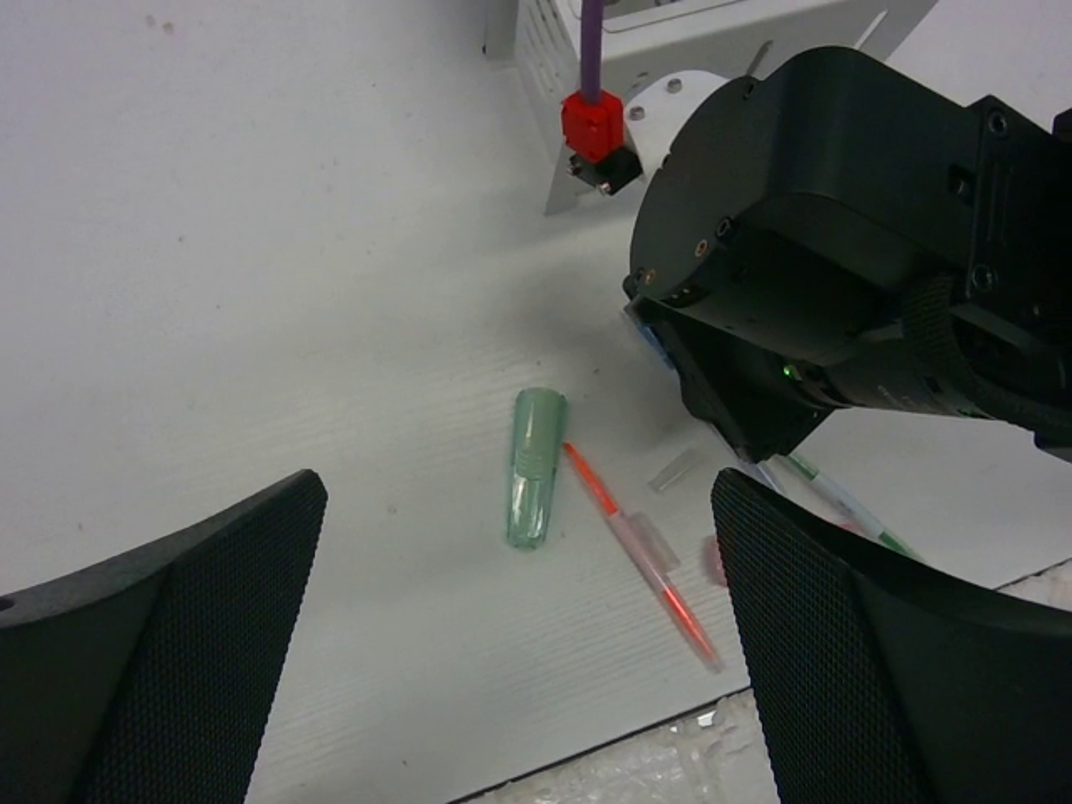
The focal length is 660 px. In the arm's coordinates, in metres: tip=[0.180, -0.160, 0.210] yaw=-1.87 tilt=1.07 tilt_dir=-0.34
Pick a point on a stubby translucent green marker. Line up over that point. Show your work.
Stubby translucent green marker: pixel (541, 406)
Where the gripper would land: (493, 540)
Gap right in the picture ≈ 0.025 m
Gap up in the picture ≈ 0.069 m
Picture right, in the arm's axes = (cos(yaw), sin(yaw)) = (cos(-1.87), sin(-1.87)) = (-0.295, -0.956)
Picture up, in the arm's axes = (-sin(yaw), cos(yaw)) = (0.956, -0.295)
Move = gap right × picture right + gap up × picture up = 0.025 × (-0.295, -0.956) + 0.069 × (0.956, -0.295) = (0.059, -0.044) m
Target = tip + move = (0.180, -0.160) + (0.059, -0.044) = (0.239, -0.204) m
Distance to move = √(0.059² + (-0.044)²) = 0.074 m
Lined up already (within 0.02 m)? 0.074 ≥ 0.02, so no
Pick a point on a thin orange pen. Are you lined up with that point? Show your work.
Thin orange pen: pixel (633, 545)
Where the gripper would land: (493, 540)
Gap right in the picture ≈ 0.075 m
Gap up in the picture ≈ -0.003 m
Picture right, in the arm's axes = (cos(yaw), sin(yaw)) = (cos(-1.87), sin(-1.87)) = (-0.295, -0.956)
Picture up, in the arm's axes = (-sin(yaw), cos(yaw)) = (0.956, -0.295)
Move = gap right × picture right + gap up × picture up = 0.075 × (-0.295, -0.956) + (-0.003) × (0.956, -0.295) = (-0.025, -0.071) m
Target = tip + move = (0.180, -0.160) + (-0.025, -0.071) = (0.155, -0.231) m
Distance to move = √((-0.025)² + (-0.071)²) = 0.075 m
Lined up (within 0.02 m)? 0.075 ≥ 0.02, so no
